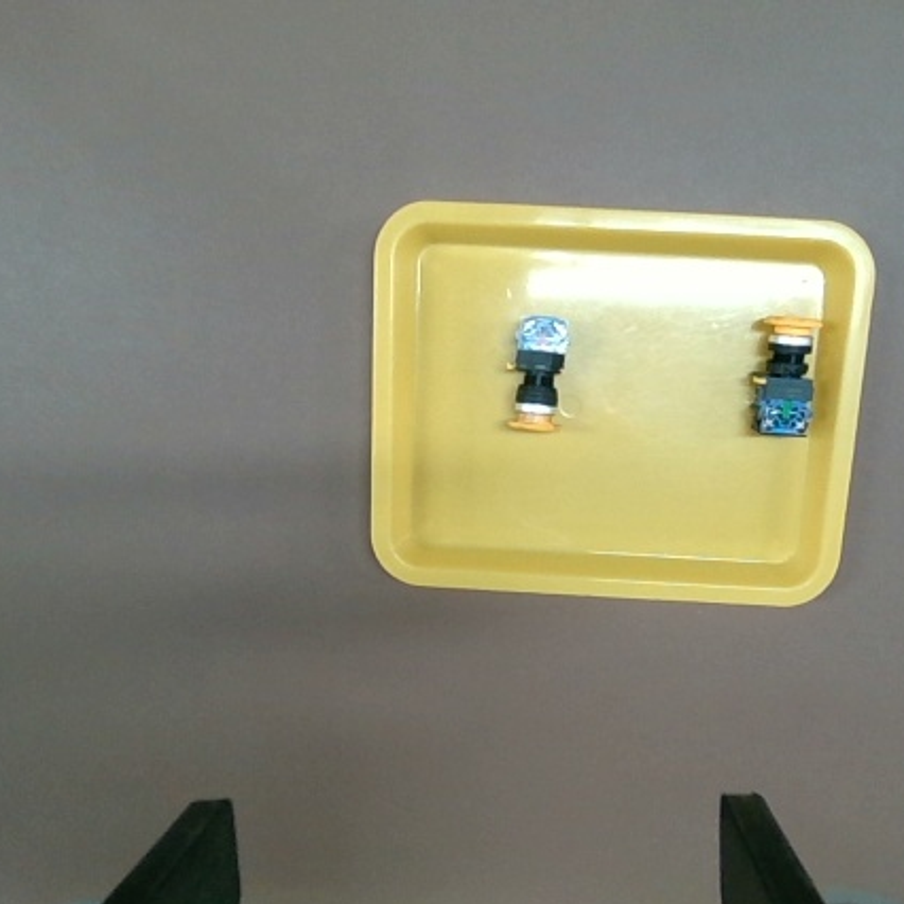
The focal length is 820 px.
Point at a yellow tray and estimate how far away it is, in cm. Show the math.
Position in the image: (658, 499)
Endpoints: (375, 390), (856, 416)
Apparent span = sqrt((856 - 375)^2 + (416 - 390)^2) = 482 px
True span: about 33.0 cm
Distance from the camera = focal length * true span / apparent span = 820 * 33.0 / 482 = 56.1 cm
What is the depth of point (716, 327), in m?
0.58
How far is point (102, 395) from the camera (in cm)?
59.9
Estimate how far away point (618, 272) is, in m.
0.57
